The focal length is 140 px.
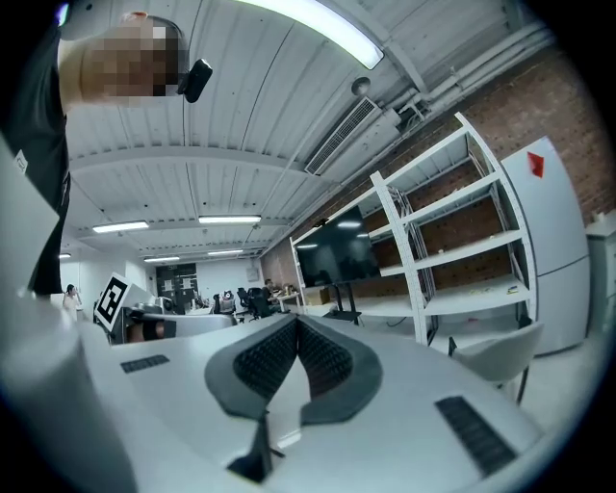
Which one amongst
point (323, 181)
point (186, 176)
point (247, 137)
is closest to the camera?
point (247, 137)

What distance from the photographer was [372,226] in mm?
2042

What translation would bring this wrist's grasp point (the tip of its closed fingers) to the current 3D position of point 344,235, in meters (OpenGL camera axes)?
(0.459, 0.150, -1.366)

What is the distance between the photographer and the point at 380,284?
198.3cm

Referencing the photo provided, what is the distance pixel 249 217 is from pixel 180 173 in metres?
1.367

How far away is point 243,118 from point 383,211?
2.095 m

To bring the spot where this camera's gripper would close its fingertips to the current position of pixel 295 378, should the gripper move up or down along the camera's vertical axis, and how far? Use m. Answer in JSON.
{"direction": "down", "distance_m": 1.472}

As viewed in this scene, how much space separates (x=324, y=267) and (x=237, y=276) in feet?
13.438

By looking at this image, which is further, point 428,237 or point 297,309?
point 297,309

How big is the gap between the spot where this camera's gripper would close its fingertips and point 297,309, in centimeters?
452.0

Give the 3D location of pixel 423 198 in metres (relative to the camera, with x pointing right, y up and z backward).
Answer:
(1.463, 0.545, -1.374)

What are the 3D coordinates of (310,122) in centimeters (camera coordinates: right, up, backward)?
(11.8, 147.2, -144.5)

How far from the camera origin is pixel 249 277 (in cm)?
501.9

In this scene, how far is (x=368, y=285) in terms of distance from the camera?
2.172 m

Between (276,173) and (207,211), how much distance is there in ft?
5.658

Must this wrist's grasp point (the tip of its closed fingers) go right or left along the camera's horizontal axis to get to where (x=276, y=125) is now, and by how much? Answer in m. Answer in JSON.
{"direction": "left", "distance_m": 0.273}

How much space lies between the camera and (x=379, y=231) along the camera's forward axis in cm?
130.7

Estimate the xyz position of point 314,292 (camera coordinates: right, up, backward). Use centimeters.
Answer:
(24.0, -84.1, -248.5)

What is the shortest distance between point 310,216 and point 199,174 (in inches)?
93.28

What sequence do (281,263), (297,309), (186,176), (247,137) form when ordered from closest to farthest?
(247,137) < (186,176) < (297,309) < (281,263)

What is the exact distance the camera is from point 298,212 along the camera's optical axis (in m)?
3.809

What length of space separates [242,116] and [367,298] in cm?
290.2

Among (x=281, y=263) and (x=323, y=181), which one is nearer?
(x=323, y=181)

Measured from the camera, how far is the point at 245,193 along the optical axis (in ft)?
8.351

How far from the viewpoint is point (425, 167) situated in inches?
40.16

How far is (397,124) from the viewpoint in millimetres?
1226

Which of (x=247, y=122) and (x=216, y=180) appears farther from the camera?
(x=216, y=180)
